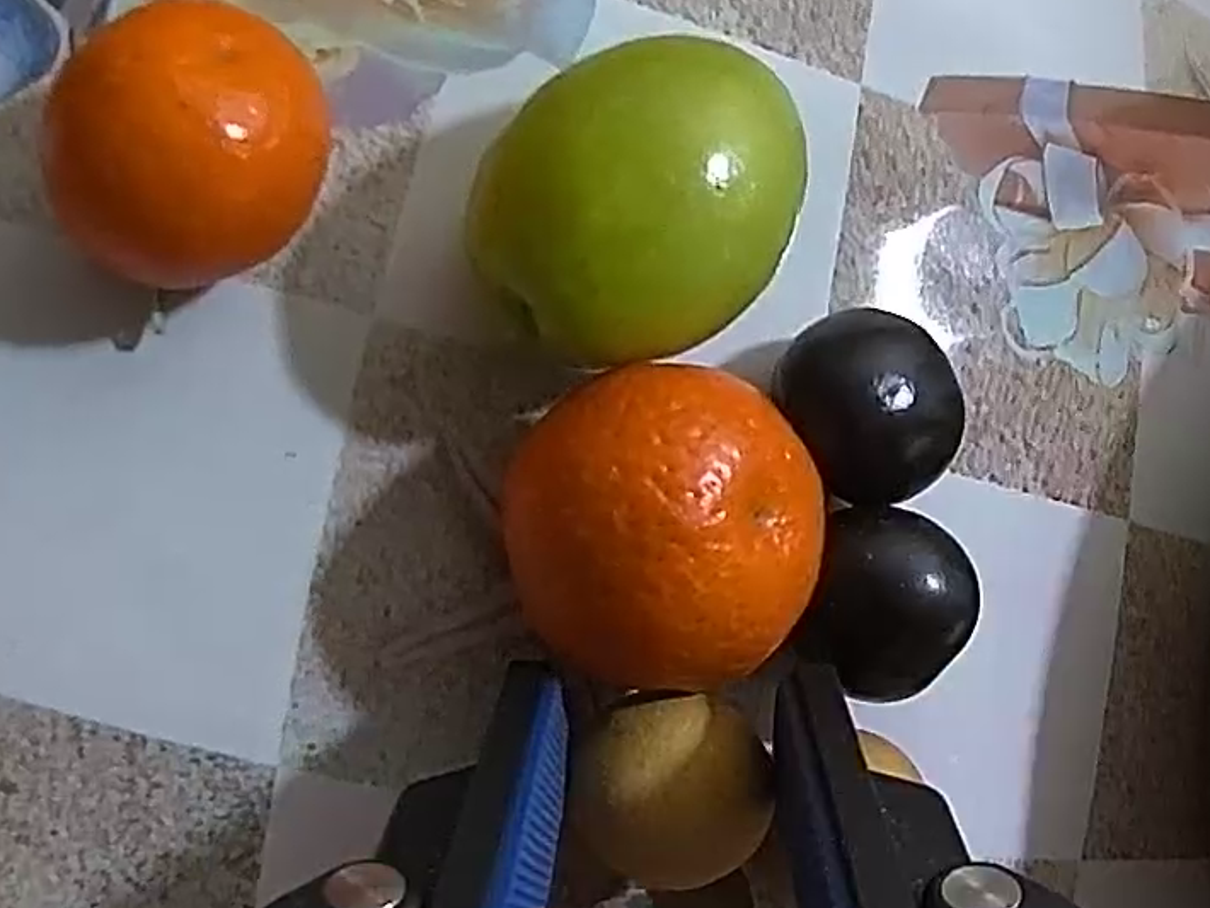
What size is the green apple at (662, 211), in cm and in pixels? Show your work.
Real size ≈ 3.7 cm
Endpoints: (539, 88), (753, 302)
Size in pixels = sqrt((753 - 539)^2 + (302 - 88)^2) = 303 px
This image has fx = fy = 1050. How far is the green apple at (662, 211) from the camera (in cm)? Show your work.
Distance = focal length * real size / size in pixels = 1050 * 3.7 / 303 = 12.8 cm
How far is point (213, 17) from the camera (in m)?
0.11
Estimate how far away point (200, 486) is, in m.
0.13
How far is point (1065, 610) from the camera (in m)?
0.17
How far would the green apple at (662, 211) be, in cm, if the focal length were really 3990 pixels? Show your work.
Distance = focal length * real size / size in pixels = 3990 * 3.7 / 303 = 48.7 cm
